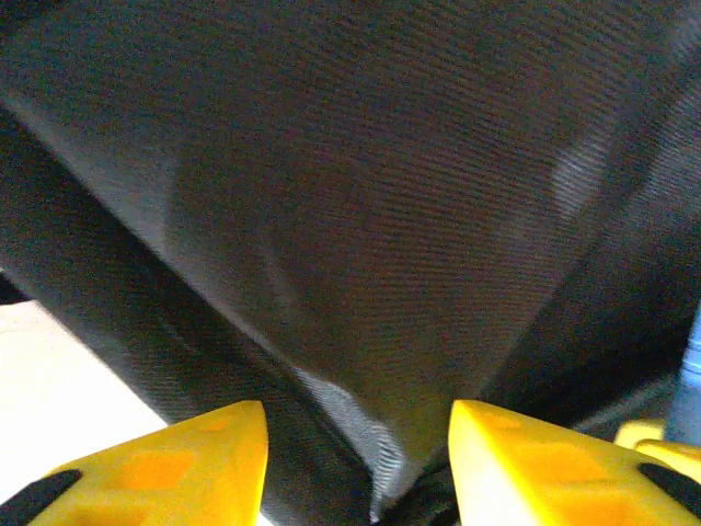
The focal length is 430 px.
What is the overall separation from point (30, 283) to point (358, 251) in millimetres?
68

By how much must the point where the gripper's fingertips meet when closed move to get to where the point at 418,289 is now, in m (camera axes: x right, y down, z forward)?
(0.013, -0.029, 0.000)

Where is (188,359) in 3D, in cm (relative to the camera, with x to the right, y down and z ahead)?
(-3.9, 2.3, 10.3)

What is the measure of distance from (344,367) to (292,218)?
35 millimetres

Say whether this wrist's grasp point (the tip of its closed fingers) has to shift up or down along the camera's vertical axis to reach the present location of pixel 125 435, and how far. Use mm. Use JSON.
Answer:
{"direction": "down", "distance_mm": 34}

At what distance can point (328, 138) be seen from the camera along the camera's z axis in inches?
3.19

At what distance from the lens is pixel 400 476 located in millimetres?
109

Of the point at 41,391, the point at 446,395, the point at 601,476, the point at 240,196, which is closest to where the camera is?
the point at 601,476

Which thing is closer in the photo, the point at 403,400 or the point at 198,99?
the point at 198,99

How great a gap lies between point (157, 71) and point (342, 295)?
0.175 ft

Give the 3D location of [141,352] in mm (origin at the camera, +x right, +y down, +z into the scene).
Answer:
(-48, 21, 98)

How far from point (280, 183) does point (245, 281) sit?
0.021 metres

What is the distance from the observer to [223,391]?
0.346 ft

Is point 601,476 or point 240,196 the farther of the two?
point 240,196

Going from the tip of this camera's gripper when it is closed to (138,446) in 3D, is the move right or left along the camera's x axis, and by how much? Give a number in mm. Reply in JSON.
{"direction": "left", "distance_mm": 37}

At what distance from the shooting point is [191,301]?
0.335ft

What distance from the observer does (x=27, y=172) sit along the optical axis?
8.5 cm

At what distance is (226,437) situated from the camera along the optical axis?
0.243ft

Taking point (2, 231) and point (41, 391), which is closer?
point (2, 231)

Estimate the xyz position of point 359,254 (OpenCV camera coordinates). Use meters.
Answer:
(0.002, -0.002, 0.088)

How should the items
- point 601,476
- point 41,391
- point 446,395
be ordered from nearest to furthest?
point 601,476 → point 446,395 → point 41,391

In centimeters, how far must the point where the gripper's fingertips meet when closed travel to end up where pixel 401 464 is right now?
2.3

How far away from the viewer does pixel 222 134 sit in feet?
0.255

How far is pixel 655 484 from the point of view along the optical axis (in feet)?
0.193

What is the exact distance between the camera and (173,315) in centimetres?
10.1

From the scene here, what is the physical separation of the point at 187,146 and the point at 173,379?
0.055 m
